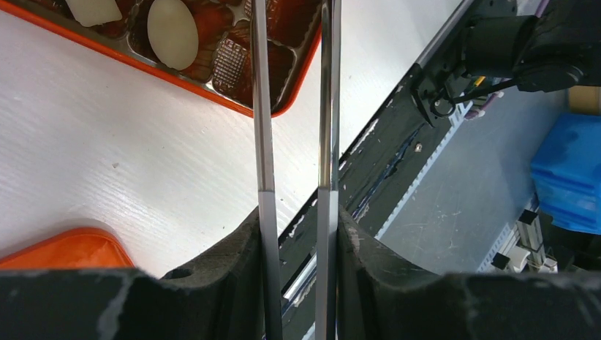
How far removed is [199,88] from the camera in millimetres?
161

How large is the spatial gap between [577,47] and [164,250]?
0.364 m

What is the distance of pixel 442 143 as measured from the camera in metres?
0.406

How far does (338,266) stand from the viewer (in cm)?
9.8

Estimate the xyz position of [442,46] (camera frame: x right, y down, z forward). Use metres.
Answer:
(0.155, -0.135, 0.341)

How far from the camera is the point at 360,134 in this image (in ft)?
1.053

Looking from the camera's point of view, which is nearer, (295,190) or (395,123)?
(295,190)

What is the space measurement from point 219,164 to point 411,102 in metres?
0.225

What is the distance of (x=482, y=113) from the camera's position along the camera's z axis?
1.415ft

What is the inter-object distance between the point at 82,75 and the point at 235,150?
0.107m

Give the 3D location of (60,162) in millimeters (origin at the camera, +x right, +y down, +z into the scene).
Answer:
(-141, -4, 185)

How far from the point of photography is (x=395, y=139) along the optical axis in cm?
35.1

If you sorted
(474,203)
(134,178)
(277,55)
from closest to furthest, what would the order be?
(277,55) < (134,178) < (474,203)

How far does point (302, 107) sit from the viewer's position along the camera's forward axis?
270 millimetres

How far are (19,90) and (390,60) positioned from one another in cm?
28.6

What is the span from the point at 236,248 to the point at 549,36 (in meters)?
0.321

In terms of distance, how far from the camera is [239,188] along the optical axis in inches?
10.20

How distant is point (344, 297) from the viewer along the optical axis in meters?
0.080

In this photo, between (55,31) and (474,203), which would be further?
(474,203)

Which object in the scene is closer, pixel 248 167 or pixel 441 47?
pixel 248 167

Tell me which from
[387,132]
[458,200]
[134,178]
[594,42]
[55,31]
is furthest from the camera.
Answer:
[458,200]

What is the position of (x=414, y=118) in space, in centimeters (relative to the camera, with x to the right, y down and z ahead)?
(13.1, -5.9, 35.9)

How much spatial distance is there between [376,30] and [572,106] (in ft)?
1.797
